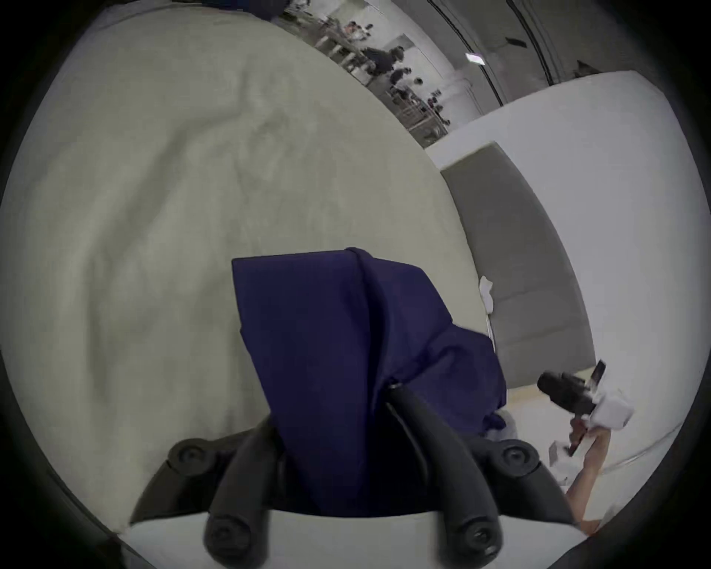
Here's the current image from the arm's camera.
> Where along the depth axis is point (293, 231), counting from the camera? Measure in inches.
6.7 inches
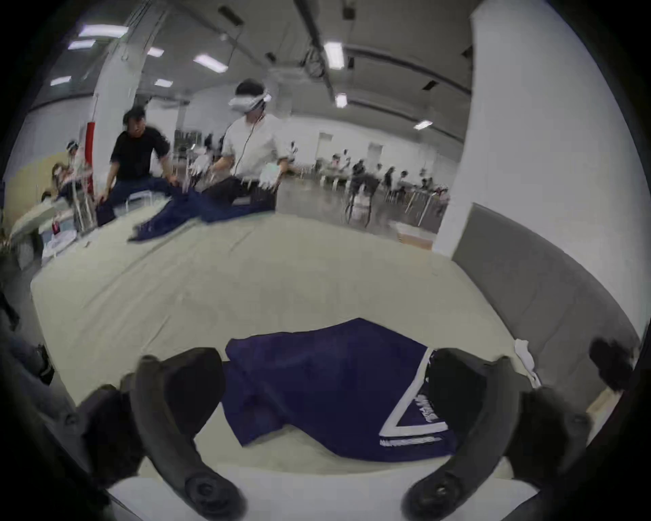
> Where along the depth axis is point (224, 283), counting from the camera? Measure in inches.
18.2 inches
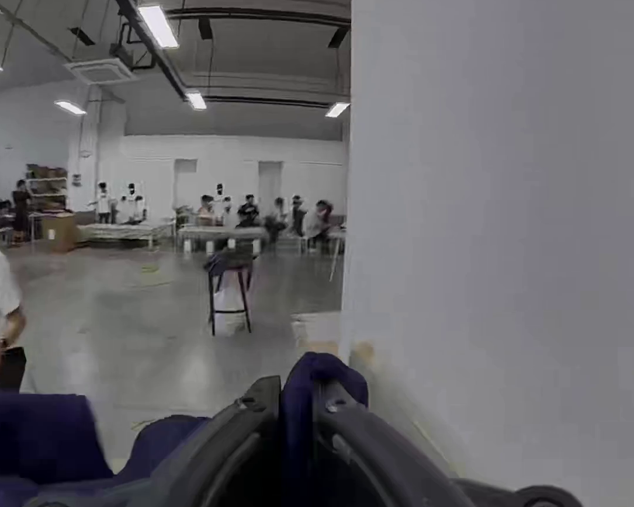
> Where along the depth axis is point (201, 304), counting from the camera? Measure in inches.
147.7 inches
